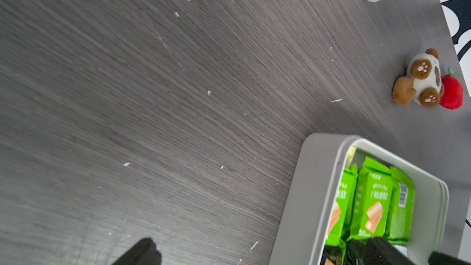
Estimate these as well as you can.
Operator: A card covers exactly one half of the image, left or right. Which half must it be if the plush toy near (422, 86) is hidden?
Robot: right
Operator: If the plush toy were moved farther out on its current side of the gripper, which way would it go in the image, right or left?
Robot: right
